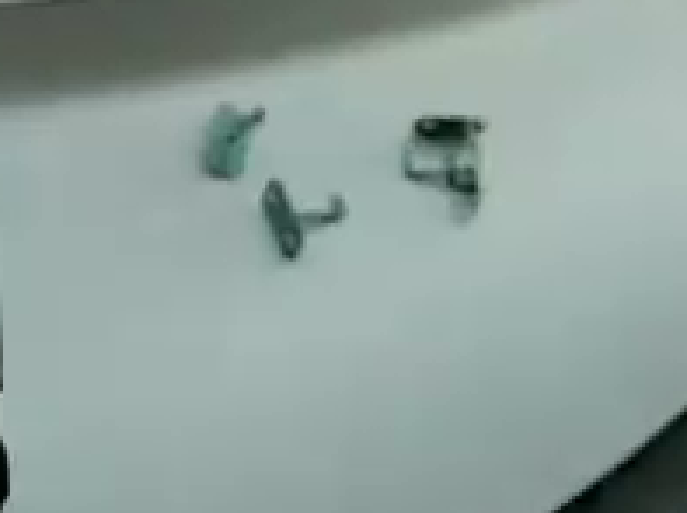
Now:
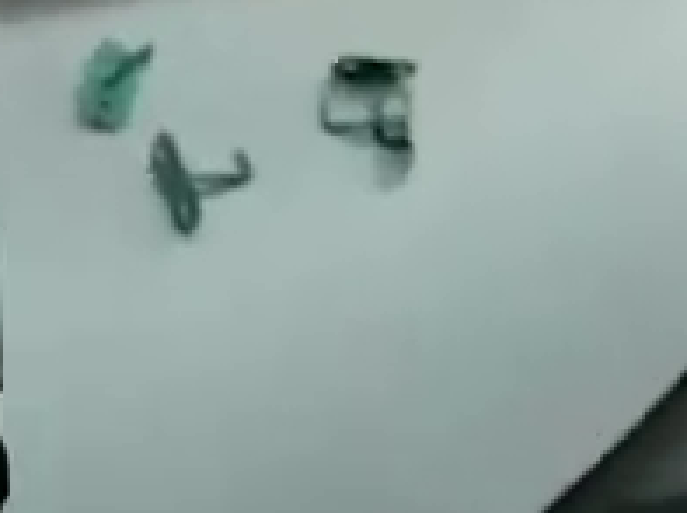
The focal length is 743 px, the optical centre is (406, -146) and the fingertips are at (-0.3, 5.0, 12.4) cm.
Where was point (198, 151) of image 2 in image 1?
[302, 195]
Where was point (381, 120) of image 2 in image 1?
[454, 169]
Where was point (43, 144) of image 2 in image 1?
[169, 189]
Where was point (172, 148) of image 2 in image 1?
[281, 192]
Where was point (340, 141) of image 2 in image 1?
[419, 187]
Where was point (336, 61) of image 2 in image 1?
[417, 120]
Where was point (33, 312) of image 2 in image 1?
[139, 330]
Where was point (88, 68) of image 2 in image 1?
[209, 127]
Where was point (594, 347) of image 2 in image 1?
[632, 361]
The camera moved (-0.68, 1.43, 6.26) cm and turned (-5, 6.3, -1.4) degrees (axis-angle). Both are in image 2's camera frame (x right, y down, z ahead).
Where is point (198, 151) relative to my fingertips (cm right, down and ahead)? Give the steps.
In image 1: (302, 195)
Lens distortion: too large to triangulate
Depth by eye ~ 29.6 cm
Right of the camera ~ -9.1 cm
Down from the camera ~ 12.9 cm
From the fingertips = (right, down, depth) - fingertips = (-9.1, 12.9, 29.6) - (-0.3, 5.0, 12.4) = (-8.8, 7.9, 17.2) cm
Is that point where the fingertips would close? no
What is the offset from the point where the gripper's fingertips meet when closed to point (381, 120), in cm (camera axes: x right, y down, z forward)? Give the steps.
In image 1: (454, 169)
Lens distortion: too large to triangulate
Depth by eye ~ 34.3 cm
Right of the camera ~ -1.2 cm
Down from the camera ~ 12.8 cm
From the fingertips = (right, down, depth) - fingertips = (-1.2, 12.8, 34.3) - (-0.3, 5.0, 12.4) = (-0.9, 7.8, 21.9) cm
Is that point where the fingertips would close? no
